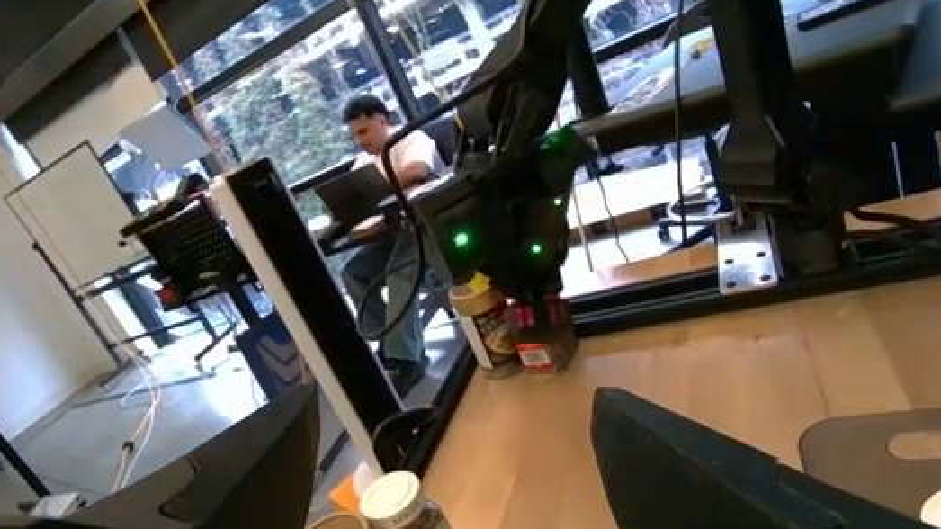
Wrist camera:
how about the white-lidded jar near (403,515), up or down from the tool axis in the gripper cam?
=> Down
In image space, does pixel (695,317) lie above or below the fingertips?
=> Above
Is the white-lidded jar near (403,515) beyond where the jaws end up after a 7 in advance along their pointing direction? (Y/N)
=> Y
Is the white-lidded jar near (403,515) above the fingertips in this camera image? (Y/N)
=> N
